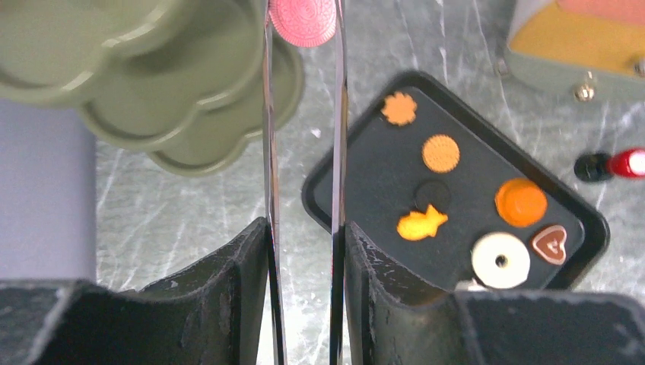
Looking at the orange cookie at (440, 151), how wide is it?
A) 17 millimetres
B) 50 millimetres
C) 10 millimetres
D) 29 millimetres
B
